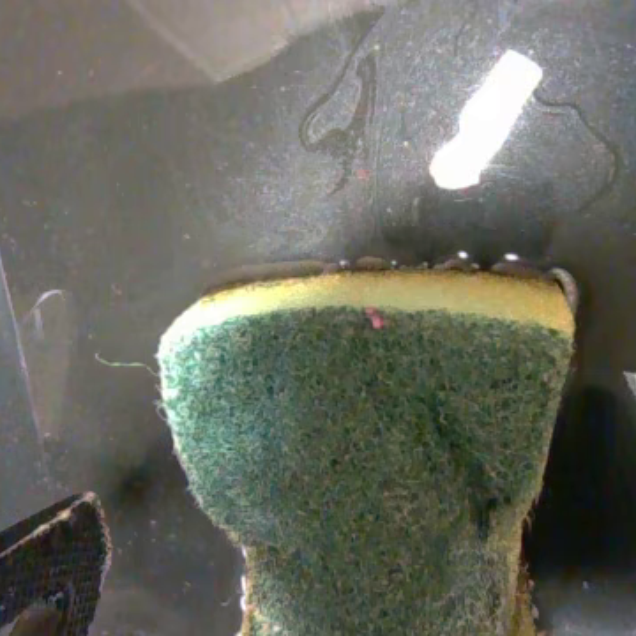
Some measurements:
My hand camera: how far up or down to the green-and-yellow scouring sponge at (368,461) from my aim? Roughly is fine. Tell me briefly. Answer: Nudge it 22 mm up.
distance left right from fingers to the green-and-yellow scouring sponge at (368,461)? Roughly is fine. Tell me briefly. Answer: Just about 1 mm left.
